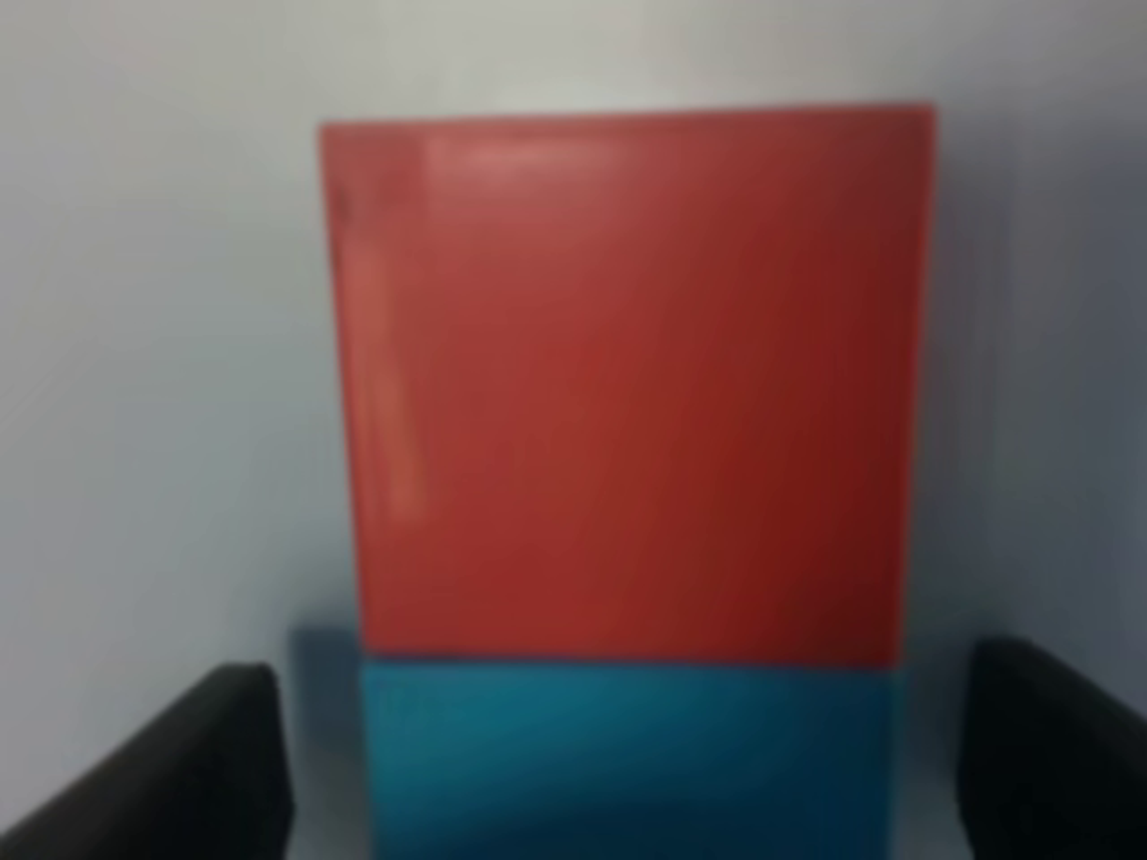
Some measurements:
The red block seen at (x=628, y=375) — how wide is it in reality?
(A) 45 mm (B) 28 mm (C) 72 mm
A
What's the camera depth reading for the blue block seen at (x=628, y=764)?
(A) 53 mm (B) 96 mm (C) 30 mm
B
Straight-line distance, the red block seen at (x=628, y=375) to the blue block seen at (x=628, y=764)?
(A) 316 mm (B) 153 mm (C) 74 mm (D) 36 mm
D
